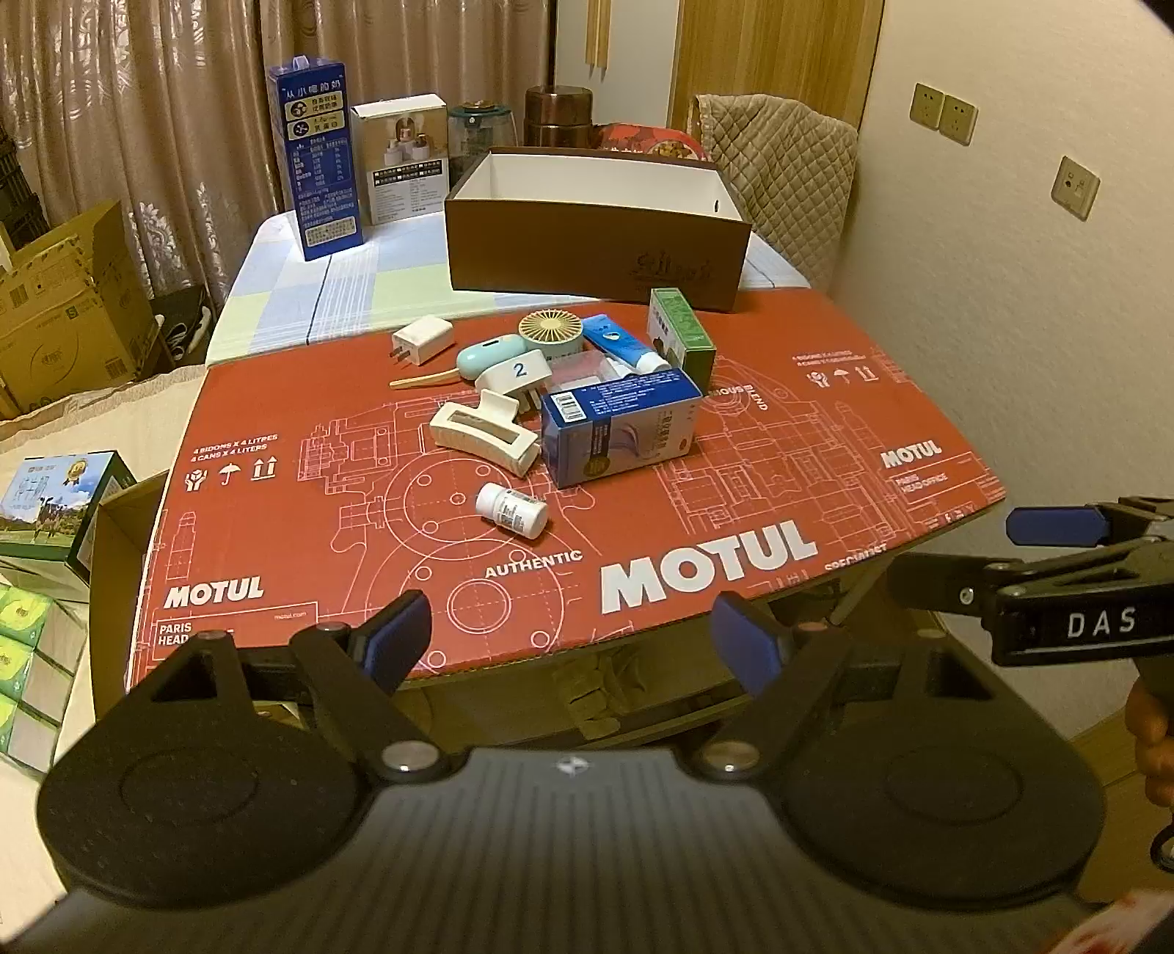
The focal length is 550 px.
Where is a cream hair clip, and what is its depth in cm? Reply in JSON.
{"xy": [481, 434], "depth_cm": 42.1}
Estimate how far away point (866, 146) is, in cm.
96.6
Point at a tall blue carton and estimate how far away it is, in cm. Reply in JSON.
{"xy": [316, 158], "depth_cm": 58.2}
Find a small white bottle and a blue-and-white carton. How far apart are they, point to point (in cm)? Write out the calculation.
Small white bottle: pixel (512, 508), depth ≈ 37.6 cm
Blue-and-white carton: pixel (621, 426), depth ≈ 39.8 cm
Offset in the image plane ≈ 9.6 cm
Depth offset = 39.8 - 37.6 = 2.2 cm
Distance = sqrt(offset in the image plane^2 + depth offset^2) = sqrt(9.6^2 + 2.2^2) = 9.8 cm
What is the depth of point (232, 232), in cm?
144.8
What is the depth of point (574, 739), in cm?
67.5
